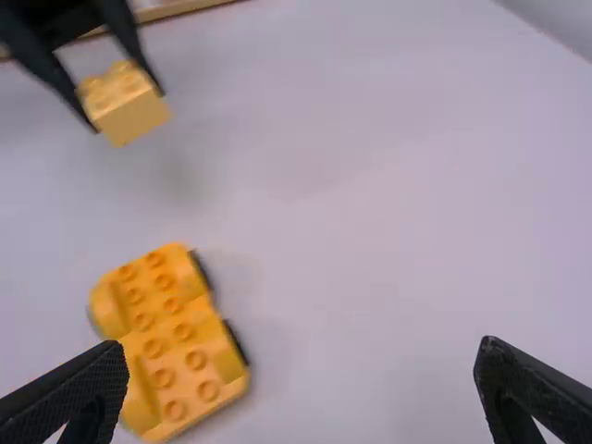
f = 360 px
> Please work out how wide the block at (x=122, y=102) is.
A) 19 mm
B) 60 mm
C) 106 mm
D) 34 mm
D
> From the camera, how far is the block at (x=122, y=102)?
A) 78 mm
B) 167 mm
B
